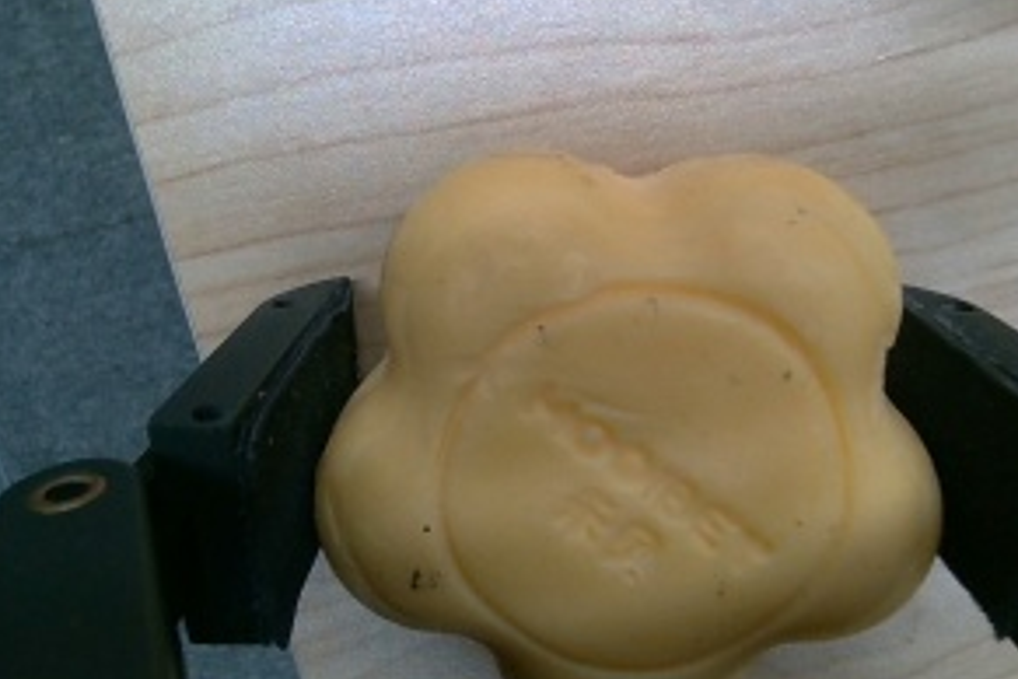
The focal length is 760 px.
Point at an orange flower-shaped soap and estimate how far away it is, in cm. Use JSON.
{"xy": [627, 495], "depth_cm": 6.2}
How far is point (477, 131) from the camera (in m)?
0.097
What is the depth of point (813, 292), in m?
0.060
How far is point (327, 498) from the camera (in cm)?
6.8
